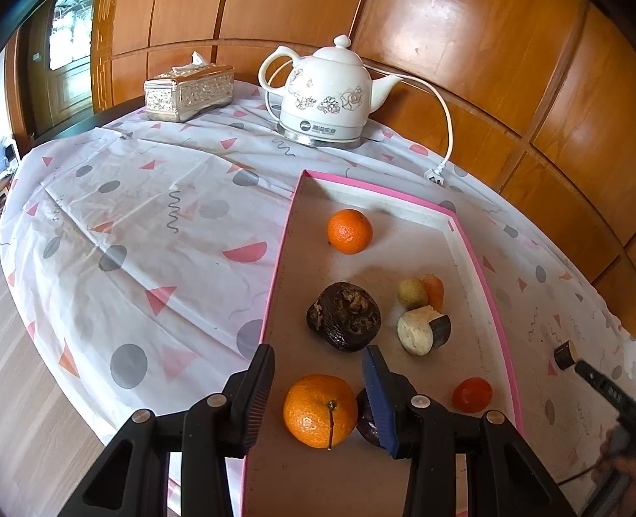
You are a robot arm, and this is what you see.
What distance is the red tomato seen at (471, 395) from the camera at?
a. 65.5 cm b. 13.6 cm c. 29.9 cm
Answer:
b
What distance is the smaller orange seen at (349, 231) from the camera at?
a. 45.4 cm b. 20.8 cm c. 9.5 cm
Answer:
b
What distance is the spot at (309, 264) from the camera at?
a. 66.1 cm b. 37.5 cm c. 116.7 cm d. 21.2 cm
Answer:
d
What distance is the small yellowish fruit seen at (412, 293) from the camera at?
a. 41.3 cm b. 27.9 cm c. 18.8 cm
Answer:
c
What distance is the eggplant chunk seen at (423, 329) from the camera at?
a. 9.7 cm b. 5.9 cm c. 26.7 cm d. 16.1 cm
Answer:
d
